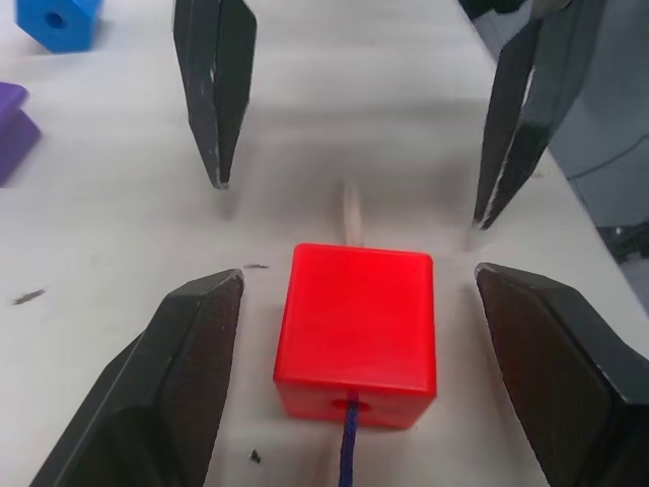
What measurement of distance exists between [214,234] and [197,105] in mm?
37

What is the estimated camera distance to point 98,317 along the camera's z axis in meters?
0.104

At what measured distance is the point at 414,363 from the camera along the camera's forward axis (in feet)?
0.236

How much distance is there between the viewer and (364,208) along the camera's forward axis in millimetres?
124

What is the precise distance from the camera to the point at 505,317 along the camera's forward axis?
3.46 inches

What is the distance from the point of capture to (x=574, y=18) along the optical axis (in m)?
0.090

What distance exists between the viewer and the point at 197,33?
0.327 feet

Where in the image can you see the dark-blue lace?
(347, 454)

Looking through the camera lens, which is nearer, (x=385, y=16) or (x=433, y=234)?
(x=433, y=234)

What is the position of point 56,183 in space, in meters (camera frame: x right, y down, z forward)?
(-0.090, -0.019, 0.134)

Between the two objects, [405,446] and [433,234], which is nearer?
[405,446]

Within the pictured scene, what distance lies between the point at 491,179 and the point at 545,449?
0.202ft

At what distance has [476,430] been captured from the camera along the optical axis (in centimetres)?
8.7

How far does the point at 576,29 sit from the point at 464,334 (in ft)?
0.249

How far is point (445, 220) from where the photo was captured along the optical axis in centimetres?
12.2

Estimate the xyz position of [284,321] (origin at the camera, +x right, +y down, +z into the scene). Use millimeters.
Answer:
(-8, 15, 77)

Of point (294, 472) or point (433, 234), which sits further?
point (433, 234)

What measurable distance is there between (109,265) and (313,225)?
0.196 feet
